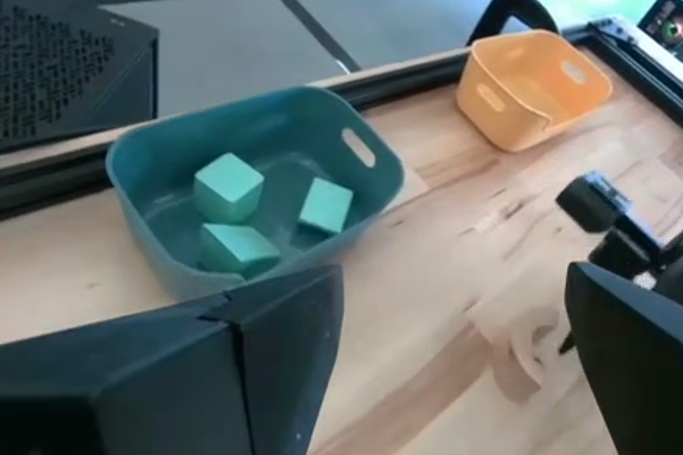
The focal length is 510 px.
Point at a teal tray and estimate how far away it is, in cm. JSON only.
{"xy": [286, 128], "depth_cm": 35.4}
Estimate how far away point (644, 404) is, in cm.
7.7
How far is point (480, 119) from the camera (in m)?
0.475
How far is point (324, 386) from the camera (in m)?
0.091
